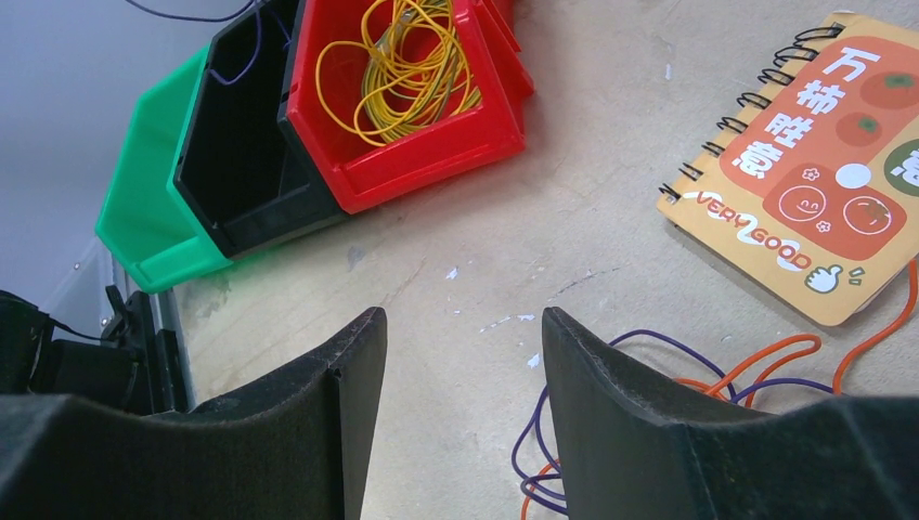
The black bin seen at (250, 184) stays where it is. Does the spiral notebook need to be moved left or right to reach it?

Left.

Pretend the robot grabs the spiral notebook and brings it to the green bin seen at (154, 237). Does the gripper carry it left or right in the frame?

Left.

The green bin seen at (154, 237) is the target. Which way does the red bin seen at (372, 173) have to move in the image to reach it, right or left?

Left.

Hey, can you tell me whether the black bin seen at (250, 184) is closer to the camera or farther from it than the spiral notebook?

Farther.

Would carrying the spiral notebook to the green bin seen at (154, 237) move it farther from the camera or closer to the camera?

Farther.

